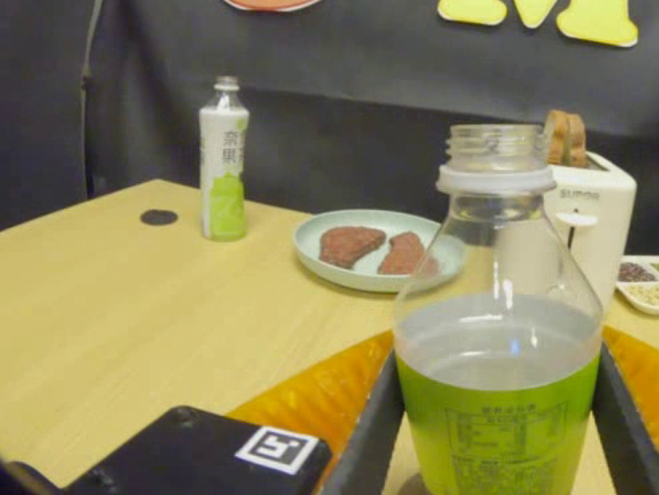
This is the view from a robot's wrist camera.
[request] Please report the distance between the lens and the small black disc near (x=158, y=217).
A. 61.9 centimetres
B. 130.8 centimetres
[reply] A
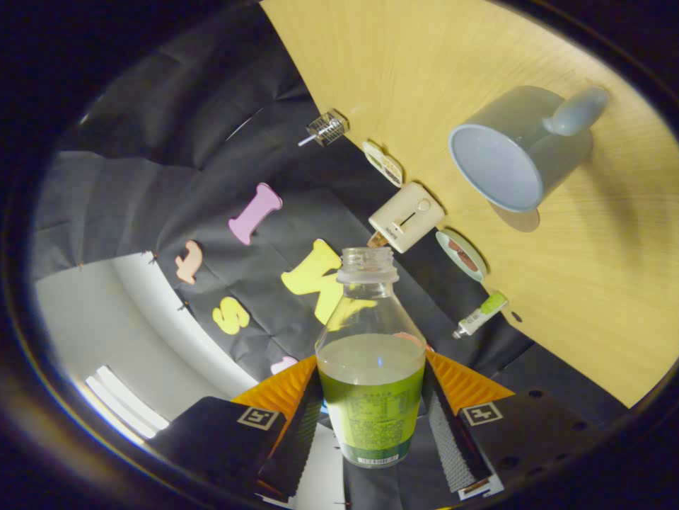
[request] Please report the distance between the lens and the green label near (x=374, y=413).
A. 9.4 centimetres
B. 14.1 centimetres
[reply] A
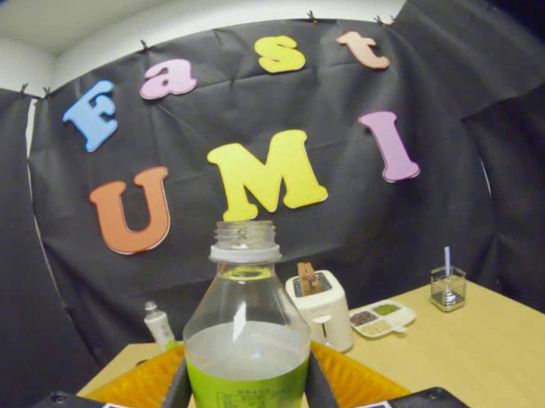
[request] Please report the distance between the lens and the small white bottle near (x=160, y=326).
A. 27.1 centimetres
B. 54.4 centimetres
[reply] B
